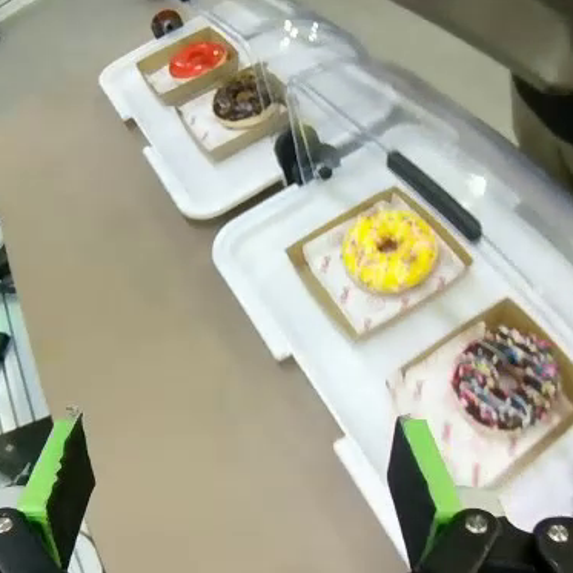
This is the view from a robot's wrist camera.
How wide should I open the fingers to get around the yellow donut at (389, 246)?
Approx. 9.5 cm.
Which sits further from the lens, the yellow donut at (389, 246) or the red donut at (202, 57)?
The red donut.
